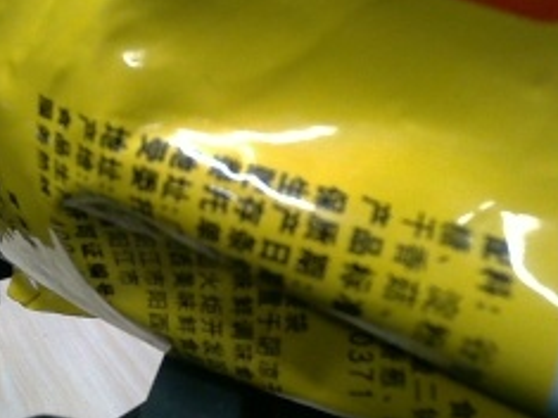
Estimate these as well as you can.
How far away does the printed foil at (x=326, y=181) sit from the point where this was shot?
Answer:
2.0 inches
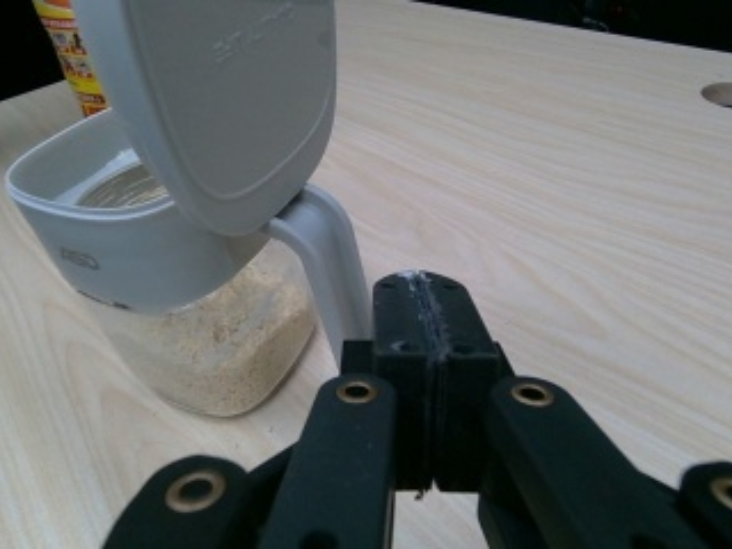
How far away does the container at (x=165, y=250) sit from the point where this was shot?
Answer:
5.6 inches
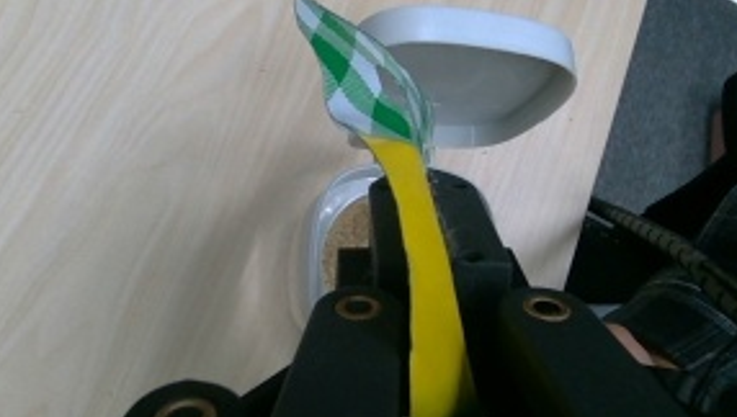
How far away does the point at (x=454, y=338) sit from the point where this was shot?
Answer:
2.9 inches
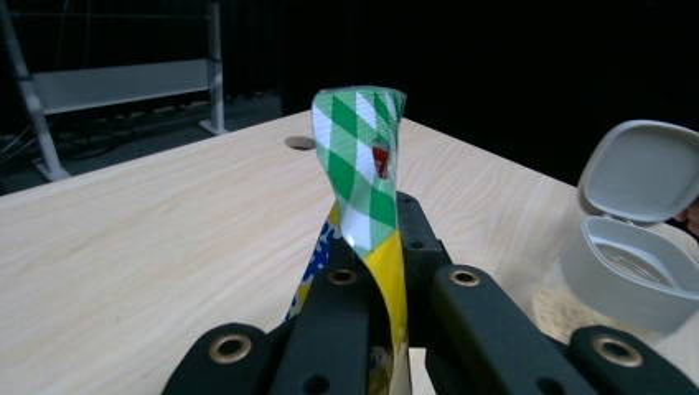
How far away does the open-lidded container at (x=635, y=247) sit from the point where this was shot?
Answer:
11.0 inches
